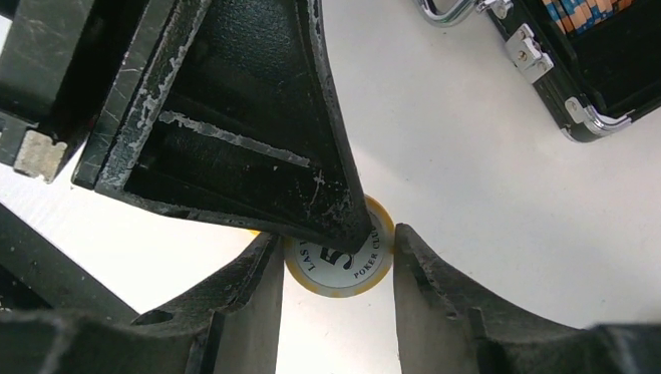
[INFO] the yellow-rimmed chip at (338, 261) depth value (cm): 15
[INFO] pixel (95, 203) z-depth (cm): 26
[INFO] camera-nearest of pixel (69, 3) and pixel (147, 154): pixel (69, 3)
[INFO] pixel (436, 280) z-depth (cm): 9
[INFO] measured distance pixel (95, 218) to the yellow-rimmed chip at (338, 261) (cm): 18
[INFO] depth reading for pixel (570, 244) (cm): 25
